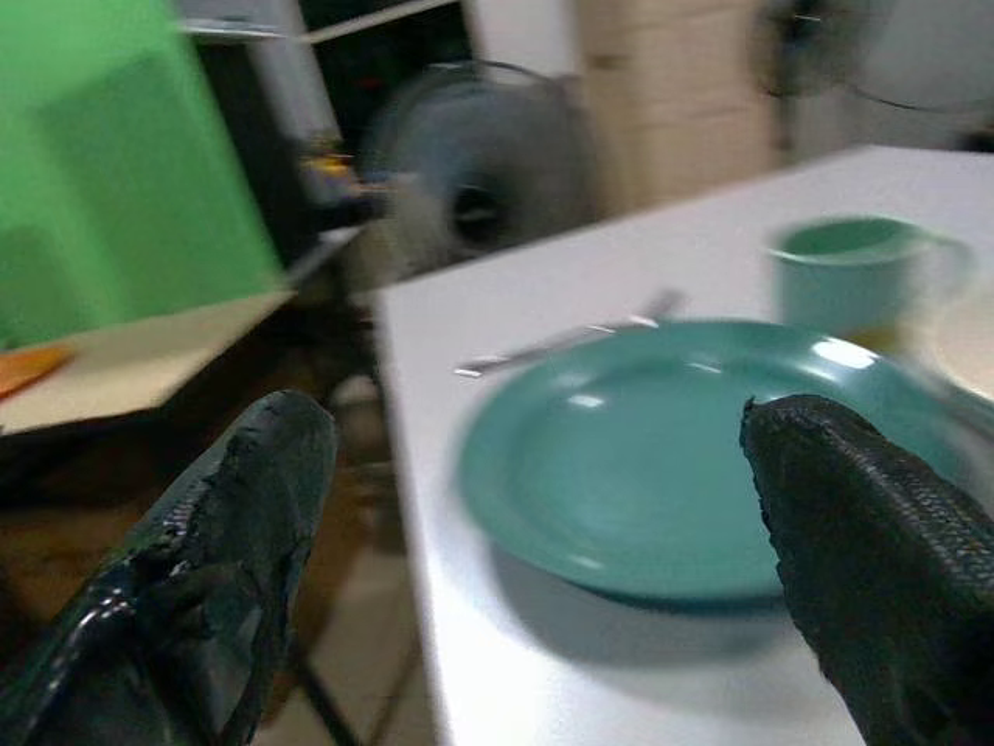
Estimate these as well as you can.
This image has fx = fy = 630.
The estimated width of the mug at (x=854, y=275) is 7.7 cm.
